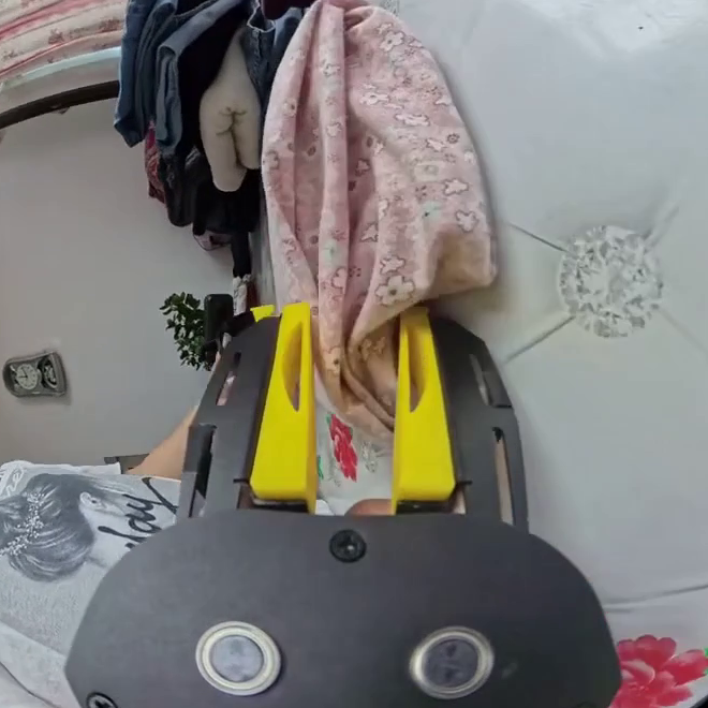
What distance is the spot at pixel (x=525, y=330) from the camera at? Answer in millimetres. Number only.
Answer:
85
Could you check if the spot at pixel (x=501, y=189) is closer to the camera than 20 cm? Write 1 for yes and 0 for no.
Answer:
1
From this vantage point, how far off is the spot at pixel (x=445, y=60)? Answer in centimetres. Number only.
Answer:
8.3
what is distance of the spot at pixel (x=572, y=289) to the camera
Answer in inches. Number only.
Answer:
2.7
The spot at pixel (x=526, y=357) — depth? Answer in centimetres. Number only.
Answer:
8.6
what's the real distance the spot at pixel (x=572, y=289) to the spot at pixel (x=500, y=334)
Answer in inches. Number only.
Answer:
1.2
